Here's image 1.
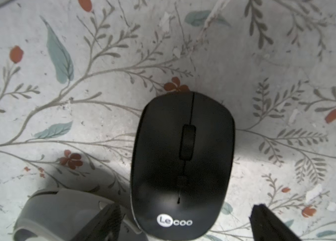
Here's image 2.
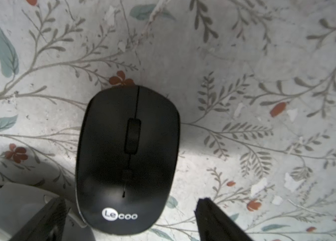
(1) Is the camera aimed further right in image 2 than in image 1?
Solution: yes
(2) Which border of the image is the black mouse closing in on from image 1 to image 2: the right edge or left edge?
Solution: left edge
